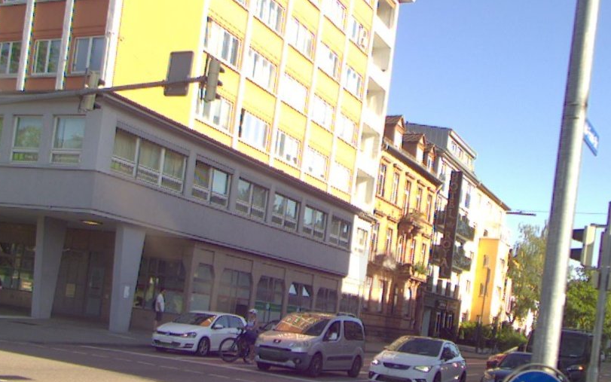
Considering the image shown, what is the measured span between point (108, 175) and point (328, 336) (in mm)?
10824

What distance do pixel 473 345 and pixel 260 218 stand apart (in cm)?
3095

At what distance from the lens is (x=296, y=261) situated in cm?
3967

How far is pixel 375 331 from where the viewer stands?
51176mm

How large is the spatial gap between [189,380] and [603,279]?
27.0ft

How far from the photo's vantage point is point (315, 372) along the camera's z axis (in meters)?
19.2

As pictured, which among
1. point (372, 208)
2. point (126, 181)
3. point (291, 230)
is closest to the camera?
point (126, 181)

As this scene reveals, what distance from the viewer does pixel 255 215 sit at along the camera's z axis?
36735mm

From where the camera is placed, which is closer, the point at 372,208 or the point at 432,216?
the point at 372,208

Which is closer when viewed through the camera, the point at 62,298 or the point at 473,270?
the point at 62,298

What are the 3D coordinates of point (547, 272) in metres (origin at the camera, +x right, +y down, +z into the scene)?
(24.38, 7.89, 74.70)

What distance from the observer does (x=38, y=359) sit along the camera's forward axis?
14930 mm

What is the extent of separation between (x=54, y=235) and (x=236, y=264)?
854 centimetres

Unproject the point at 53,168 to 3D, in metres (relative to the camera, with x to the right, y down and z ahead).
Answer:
(-9.12, -0.75, 27.19)

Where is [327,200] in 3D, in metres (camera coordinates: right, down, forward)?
(1.20, 0.51, 42.18)

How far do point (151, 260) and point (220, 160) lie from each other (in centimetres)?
531

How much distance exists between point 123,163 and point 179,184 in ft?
12.3

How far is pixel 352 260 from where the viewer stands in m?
46.2

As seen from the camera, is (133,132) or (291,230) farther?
(291,230)

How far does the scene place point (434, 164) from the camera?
6215 cm

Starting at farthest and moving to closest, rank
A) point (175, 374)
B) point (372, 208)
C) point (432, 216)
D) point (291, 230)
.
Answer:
point (432, 216) > point (372, 208) > point (291, 230) > point (175, 374)

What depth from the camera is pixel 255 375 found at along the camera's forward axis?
18.0m

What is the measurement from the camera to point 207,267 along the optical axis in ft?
109
